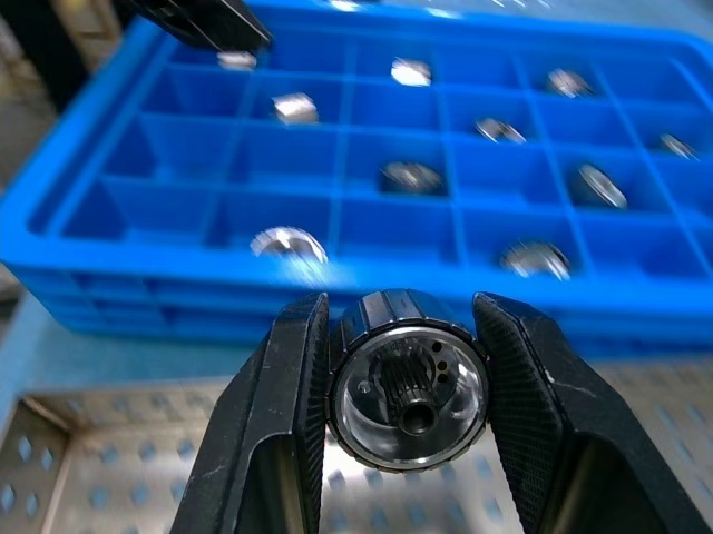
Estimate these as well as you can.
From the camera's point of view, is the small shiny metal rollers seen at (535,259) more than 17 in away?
No
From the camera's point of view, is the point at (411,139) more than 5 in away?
Yes
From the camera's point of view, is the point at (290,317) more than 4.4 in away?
No
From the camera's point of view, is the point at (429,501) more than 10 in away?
No
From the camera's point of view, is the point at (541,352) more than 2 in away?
Yes
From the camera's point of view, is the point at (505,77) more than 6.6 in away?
Yes
